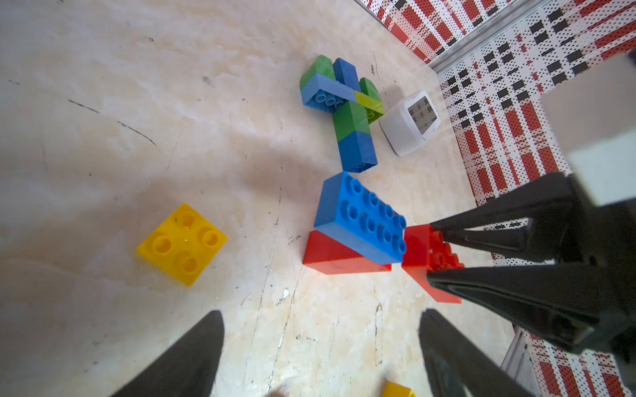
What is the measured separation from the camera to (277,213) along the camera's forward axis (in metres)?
0.208

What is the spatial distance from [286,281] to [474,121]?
28.46 inches

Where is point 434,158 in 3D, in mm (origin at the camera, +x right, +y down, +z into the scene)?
(252, -79, 498)

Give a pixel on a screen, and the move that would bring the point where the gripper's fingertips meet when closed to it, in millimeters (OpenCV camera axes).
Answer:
(423, 115), offset (176, -180, 289)

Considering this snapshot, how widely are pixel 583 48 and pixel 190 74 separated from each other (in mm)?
796

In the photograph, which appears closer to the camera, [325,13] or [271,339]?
[271,339]

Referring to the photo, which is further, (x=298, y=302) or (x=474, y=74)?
(x=474, y=74)

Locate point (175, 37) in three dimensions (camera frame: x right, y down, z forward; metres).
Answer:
(-0.124, -0.126, 0.188)

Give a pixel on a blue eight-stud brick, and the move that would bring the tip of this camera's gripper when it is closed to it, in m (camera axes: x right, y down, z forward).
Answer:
[361, 220], offset (0.024, -0.037, 0.037)

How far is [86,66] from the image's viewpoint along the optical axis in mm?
145

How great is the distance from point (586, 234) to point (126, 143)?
0.901 ft

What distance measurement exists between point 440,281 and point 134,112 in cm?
23.4

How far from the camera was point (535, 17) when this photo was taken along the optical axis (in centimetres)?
56.2

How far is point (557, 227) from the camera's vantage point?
0.132 meters

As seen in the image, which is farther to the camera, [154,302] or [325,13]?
[325,13]

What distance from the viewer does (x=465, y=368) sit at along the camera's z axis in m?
0.067

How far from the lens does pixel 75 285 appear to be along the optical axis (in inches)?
4.66

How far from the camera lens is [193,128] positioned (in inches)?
7.05

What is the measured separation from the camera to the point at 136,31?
0.560 ft
